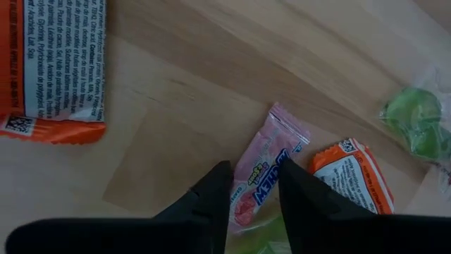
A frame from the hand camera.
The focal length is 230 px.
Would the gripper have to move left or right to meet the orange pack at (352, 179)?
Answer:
Right.
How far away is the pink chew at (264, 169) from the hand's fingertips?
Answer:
0.008 meters.
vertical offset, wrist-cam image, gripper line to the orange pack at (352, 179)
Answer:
Down: 0.006 meters.
